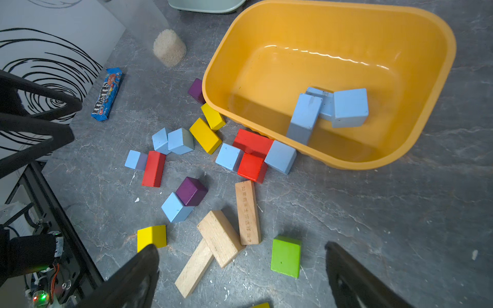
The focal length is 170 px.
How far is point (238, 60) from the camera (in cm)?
28.0
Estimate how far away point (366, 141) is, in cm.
20.8
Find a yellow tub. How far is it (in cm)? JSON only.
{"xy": [347, 31], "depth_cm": 21.1}
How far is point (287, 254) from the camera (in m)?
0.185
